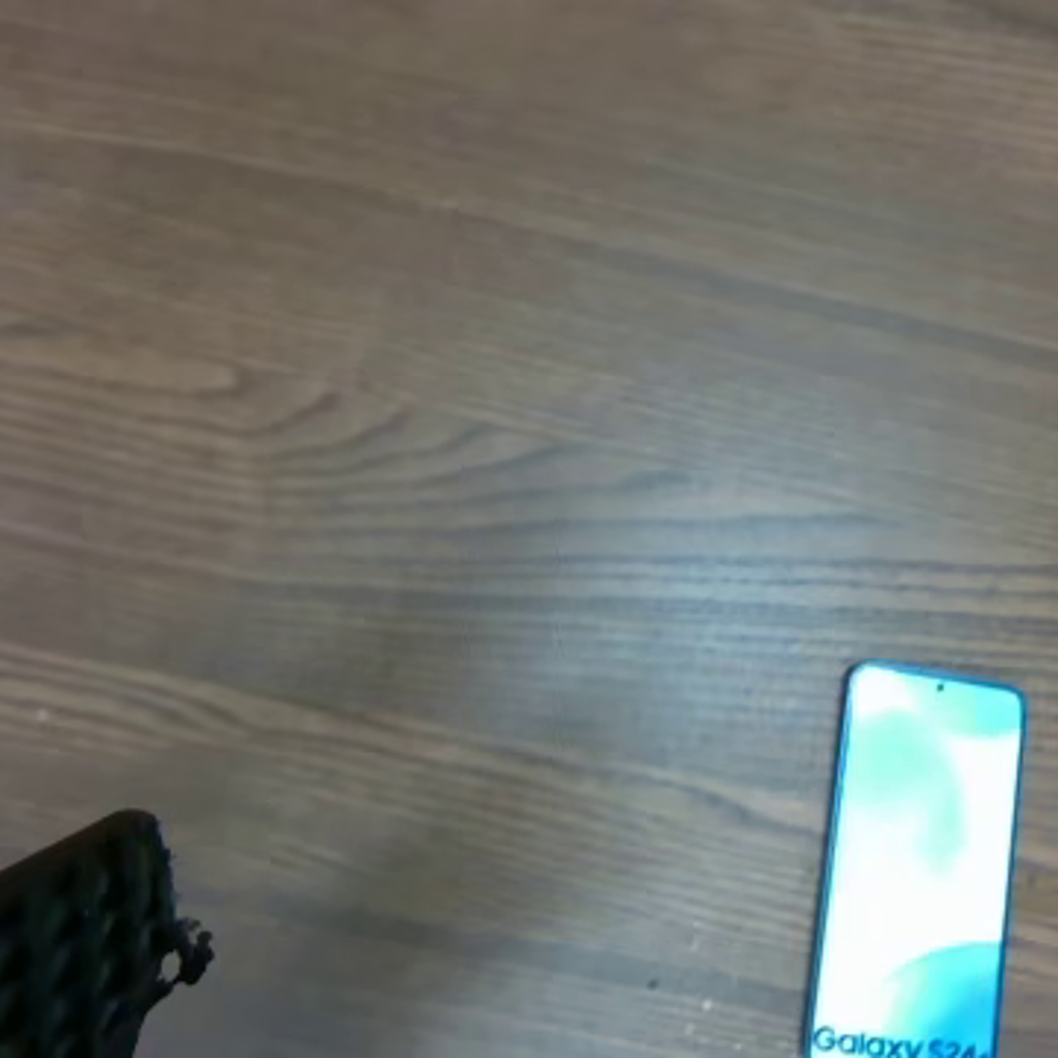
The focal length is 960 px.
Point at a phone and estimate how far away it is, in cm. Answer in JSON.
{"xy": [924, 809], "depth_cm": 38.0}
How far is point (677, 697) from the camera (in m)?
0.383
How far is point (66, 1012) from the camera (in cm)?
7.7
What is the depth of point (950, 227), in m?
0.431
